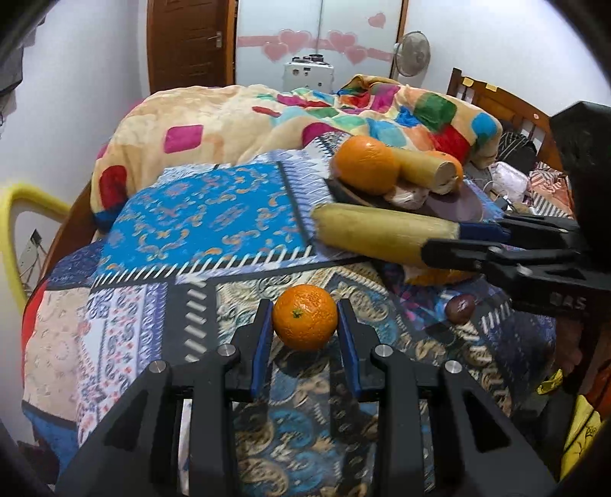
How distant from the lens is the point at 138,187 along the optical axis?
16.86 inches

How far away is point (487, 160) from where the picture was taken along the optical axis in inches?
24.25

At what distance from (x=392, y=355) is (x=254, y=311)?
97mm

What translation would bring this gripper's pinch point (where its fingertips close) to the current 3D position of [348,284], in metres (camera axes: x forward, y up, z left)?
(0.034, 0.008, -0.030)

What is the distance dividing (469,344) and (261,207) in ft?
0.705

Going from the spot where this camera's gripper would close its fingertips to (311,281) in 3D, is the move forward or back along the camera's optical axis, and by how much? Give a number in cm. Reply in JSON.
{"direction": "forward", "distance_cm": 3.4}

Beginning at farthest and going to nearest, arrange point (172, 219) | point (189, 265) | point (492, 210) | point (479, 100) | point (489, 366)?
point (479, 100)
point (492, 210)
point (172, 219)
point (189, 265)
point (489, 366)

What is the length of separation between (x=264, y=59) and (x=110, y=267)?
6.579ft

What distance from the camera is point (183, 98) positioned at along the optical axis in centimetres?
51.2

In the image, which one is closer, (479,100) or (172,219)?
(172,219)

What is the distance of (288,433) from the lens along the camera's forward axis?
9.1cm

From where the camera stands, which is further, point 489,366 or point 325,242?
point 325,242

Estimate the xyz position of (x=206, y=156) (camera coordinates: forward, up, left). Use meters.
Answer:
(0.416, 0.181, 0.200)

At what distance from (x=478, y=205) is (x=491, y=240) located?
5.00 inches

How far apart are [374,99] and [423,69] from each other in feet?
3.898

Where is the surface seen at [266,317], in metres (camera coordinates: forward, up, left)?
(0.100, -0.032, 0.017)

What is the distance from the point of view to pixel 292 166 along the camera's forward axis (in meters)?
0.284

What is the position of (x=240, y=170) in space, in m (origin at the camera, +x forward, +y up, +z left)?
(0.271, 0.093, 0.081)

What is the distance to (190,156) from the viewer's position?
413 mm

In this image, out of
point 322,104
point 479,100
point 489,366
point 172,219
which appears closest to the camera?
point 489,366

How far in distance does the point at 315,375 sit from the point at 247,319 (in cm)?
5.5

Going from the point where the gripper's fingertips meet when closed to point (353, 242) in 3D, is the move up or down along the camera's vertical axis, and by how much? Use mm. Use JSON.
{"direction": "up", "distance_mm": 38}

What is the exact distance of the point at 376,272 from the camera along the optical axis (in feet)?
0.569

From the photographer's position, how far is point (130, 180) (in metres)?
0.422

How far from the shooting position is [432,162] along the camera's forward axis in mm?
185

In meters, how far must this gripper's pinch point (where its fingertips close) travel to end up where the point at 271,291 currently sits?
0.036

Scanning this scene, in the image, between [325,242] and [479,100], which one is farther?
[479,100]
